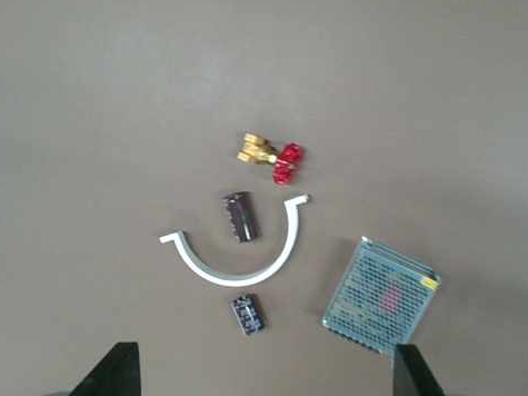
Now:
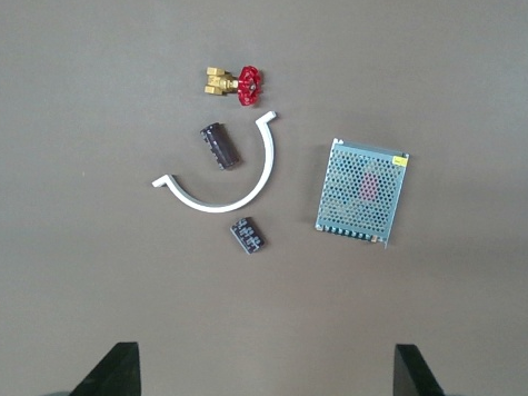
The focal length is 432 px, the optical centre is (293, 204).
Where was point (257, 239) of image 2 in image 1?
[258, 322]
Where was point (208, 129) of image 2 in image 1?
[233, 198]
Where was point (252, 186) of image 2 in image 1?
[265, 264]
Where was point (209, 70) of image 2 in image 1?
[248, 136]
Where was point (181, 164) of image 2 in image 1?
[195, 222]
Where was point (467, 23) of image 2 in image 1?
out of view
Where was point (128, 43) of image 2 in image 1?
[167, 85]
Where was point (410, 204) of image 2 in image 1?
[428, 322]
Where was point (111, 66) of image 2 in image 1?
[144, 103]
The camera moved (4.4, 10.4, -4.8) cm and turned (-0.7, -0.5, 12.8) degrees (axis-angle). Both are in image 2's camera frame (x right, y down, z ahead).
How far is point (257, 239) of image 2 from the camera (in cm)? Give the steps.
Same point in image 1: (258, 322)
Lens distortion: small
Corrected for the turn = (258, 322) rotated by (0.7, 0.5, -12.8) degrees = (288, 321)
Parallax in y = 321 − 239 = 82 px
Pixels from centre = 321 − 204 = 117 px
Depth = (focal length × move down − pixels from centre × move ahead) ÷ parallax = (432 × 10.4 − 117 × (-4.8)) ÷ 82 = (4492.8 − (-561.6)) ÷ 82 = 5054.4 ÷ 82 = 61.6 cm
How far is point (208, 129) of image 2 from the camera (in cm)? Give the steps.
Same point in image 1: (233, 198)
Lens distortion: small
Corrected for the turn = (233, 198) rotated by (0.7, 0.5, -12.8) degrees = (236, 206)
Parallax in y = 206 − 129 = 77 px
Pixels from centre = 206 − 204 = 2 px
Depth = (focal length × move down − pixels from centre × move ahead) ÷ parallax = (432 × 10.4 − 2 × (-4.8)) ÷ 77 = (4492.8 − (-9.6)) ÷ 77 = 4502.4 ÷ 77 = 58.5 cm
